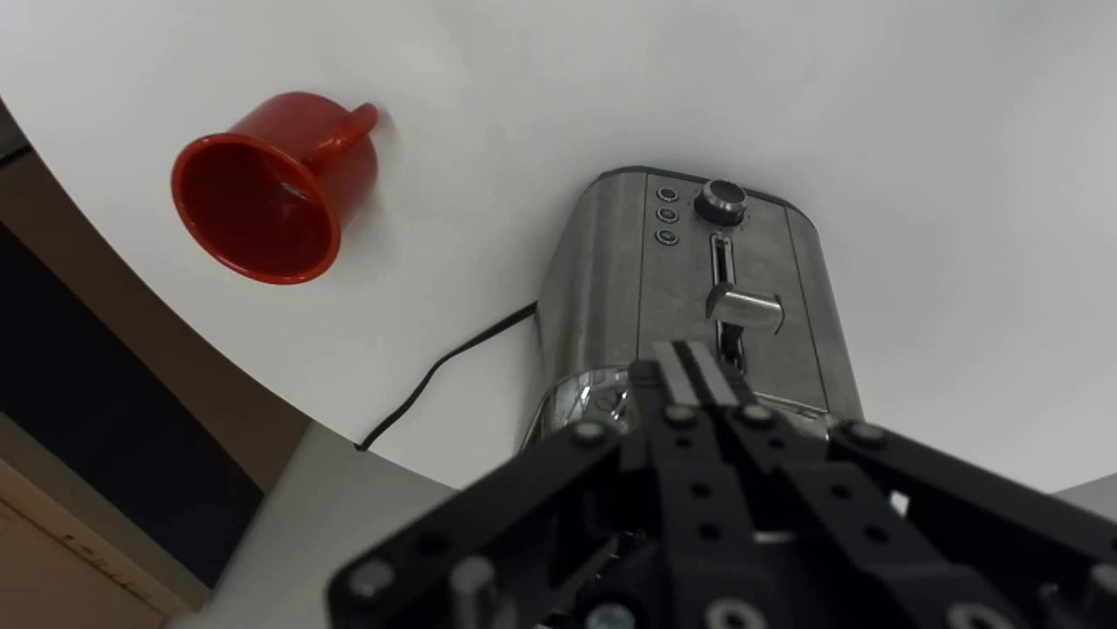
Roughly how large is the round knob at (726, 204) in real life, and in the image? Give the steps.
Physical span ≈ 2.5 cm
Edges: (699, 195), (744, 210)
Span in the image = √((744 − 699)² + (210 − 195)²) = 47 px
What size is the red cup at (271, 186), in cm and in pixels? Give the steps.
Physical span ≈ 10.8 cm
Edges: (256, 278), (288, 93)
Span in the image = √((288 − 256)² + (278 − 93)²) = 188 px
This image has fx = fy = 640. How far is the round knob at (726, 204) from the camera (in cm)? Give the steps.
Depth = focal length × physical span ÷ span in the image = 640 × 2.5 ÷ 47 = 34.0 cm
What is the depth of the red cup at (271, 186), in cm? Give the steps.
Depth = focal length × physical span ÷ span in the image = 640 × 10.8 ÷ 188 = 36.8 cm
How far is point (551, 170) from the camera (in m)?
0.398
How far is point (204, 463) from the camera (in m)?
0.863
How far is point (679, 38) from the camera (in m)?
0.339
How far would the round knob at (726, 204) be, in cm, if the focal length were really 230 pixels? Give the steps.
Depth = focal length × physical span ÷ span in the image = 230 × 2.5 ÷ 47 = 12.2 cm
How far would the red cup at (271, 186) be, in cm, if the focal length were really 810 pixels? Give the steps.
Depth = focal length × physical span ÷ span in the image = 810 × 10.8 ÷ 188 = 46.5 cm
